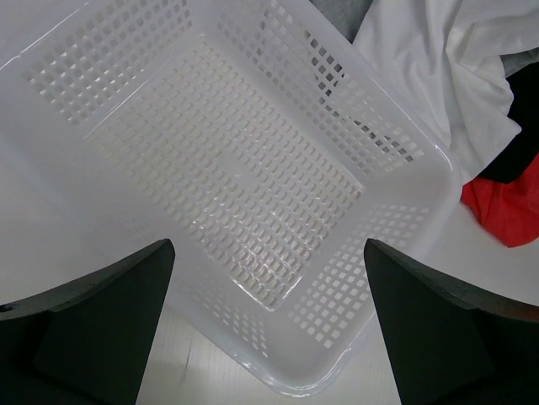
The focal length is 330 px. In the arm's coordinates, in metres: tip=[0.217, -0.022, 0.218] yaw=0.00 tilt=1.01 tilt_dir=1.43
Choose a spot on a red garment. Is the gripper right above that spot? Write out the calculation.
Red garment: pixel (506, 208)
Spot straight below the gripper: (227, 244)
Offset right in the picture ~ 0.343 m
Offset up in the picture ~ 0.043 m
Picture right, in the arm's axes = (cos(yaw), sin(yaw)) = (cos(0.00), sin(0.00)) = (1.000, 0.000)
Picture up, in the arm's axes = (-sin(yaw), cos(yaw)) = (0.000, 1.000)
Move = offset right * picture right + offset up * picture up = 0.343 * (1.000, 0.000) + 0.043 * (0.000, 1.000) = (0.343, 0.043) m
Target = tip + move = (0.217, -0.022) + (0.343, 0.043) = (0.560, 0.021) m
Distance to move = sqrt(0.343**2 + 0.043**2) = 0.346 m
Lined up (within 0.02 m)? 0.346 >= 0.02, so no
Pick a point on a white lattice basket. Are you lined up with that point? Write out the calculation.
White lattice basket: pixel (225, 128)
Spot straight below the gripper: (227, 244)
Offset right in the picture ~ -0.004 m
Offset up in the picture ~ 0.126 m
Picture right, in the arm's axes = (cos(yaw), sin(yaw)) = (cos(0.00), sin(0.00)) = (1.000, 0.000)
Picture up, in the arm's axes = (-sin(yaw), cos(yaw)) = (0.000, 1.000)
Move = offset right * picture right + offset up * picture up = -0.004 * (1.000, 0.000) + 0.126 * (0.000, 1.000) = (-0.004, 0.126) m
Target = tip + move = (0.217, -0.022) + (-0.004, 0.126) = (0.213, 0.104) m
Distance to move = sqrt((-0.004)**2 + 0.126**2) = 0.126 m
Lined up (within 0.02 m)? 0.126 >= 0.02, so no
